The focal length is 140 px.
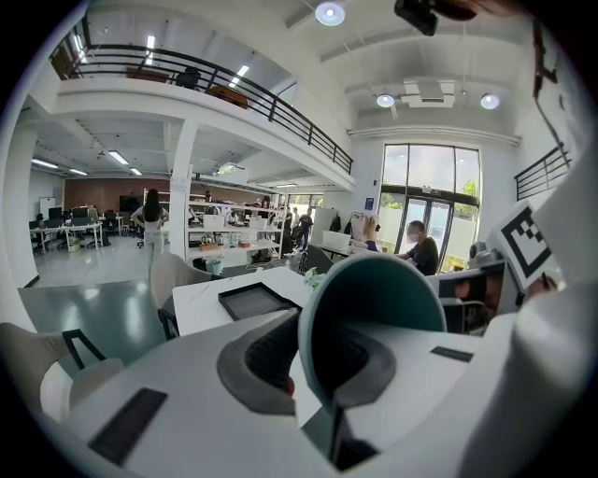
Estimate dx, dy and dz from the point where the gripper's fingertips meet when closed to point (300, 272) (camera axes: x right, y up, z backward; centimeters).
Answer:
(1.9, -58.8, -269.0)

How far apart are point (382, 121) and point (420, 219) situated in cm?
392.4

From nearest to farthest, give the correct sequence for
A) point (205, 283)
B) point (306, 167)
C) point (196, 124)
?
point (205, 283) < point (196, 124) < point (306, 167)

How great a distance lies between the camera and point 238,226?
2.74 metres

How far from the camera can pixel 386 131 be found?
12.438 ft

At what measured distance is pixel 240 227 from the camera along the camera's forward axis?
8.798ft

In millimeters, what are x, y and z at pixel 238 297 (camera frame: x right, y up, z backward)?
(-271, -256, -580)

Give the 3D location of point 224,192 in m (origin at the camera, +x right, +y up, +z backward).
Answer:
(-3.405, 2.195, -5.840)

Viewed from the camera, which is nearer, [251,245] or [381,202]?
[251,245]

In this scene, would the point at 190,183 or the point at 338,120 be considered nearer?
the point at 190,183

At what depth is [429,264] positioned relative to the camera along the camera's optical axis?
122.6 cm

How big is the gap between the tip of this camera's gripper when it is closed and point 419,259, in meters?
1.81

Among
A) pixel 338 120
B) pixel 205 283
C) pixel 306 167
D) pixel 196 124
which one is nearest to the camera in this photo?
pixel 205 283

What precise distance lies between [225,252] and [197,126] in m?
2.13

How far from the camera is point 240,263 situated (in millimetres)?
2849

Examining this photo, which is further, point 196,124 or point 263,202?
point 263,202

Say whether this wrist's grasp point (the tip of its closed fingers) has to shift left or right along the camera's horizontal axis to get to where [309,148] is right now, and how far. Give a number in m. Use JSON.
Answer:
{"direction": "right", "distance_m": 0.248}

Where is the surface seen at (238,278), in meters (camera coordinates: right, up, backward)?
(-0.345, -0.219, -0.755)

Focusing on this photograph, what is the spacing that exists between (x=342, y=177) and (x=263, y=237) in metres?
3.25

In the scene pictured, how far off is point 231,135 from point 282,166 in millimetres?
2282

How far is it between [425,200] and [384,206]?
1.47 meters

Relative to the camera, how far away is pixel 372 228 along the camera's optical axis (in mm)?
4541

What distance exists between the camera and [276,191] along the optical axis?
289.8 cm

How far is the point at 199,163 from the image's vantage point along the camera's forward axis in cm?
349.9

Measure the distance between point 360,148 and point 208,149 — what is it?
533.6 cm

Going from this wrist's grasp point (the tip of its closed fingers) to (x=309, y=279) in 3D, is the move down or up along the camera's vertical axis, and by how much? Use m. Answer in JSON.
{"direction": "down", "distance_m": 0.105}

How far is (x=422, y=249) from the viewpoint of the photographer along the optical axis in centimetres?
130.1
